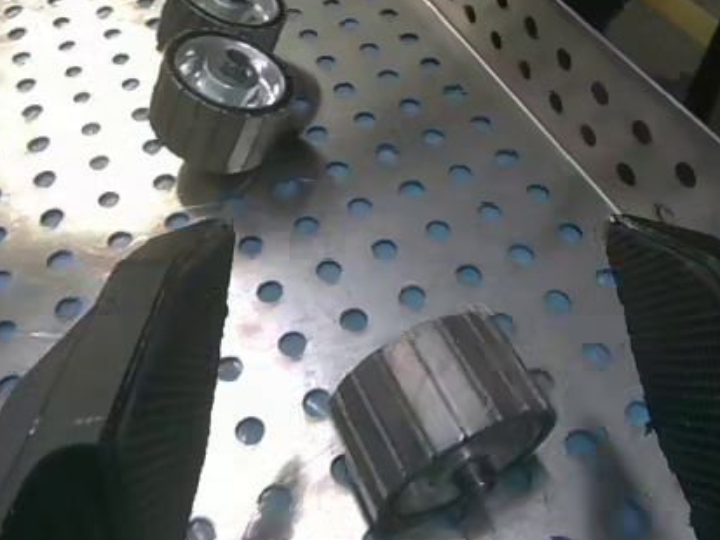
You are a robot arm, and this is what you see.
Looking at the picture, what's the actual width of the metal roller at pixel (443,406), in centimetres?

3.8 cm, roughly.

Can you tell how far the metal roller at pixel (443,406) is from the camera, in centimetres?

Its depth is about 12.3 cm.

